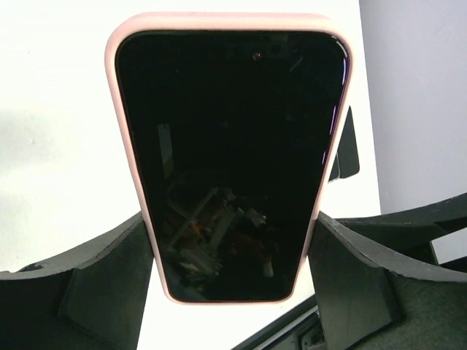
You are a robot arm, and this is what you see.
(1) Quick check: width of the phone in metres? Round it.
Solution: I'd put it at 0.07 metres.
